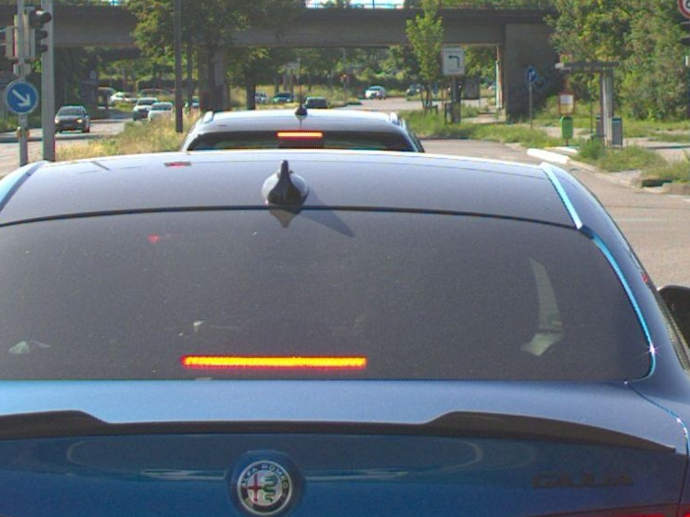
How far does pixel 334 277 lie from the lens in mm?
5214

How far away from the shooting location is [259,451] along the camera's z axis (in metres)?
4.68

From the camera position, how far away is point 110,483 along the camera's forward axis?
460cm

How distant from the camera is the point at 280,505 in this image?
15.0ft

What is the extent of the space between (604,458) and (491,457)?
0.23 meters

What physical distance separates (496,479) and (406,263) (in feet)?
1.98

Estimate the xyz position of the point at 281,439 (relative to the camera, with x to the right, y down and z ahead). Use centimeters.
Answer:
(-9, 27, 467)

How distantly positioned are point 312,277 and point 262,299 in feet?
1.58

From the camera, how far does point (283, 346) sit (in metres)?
4.68

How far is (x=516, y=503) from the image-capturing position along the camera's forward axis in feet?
15.1

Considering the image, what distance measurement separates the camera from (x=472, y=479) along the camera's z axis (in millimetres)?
4576

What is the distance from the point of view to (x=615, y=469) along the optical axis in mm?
4593

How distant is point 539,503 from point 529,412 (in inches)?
12.3

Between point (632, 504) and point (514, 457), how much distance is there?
19 centimetres

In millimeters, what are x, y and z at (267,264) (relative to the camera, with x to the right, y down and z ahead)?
(-117, 9, 4761)

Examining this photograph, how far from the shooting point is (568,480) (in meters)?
4.60

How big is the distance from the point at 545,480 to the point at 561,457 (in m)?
0.05

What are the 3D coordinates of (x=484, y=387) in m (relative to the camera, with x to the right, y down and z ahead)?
(0.21, 0.20, 4.79)
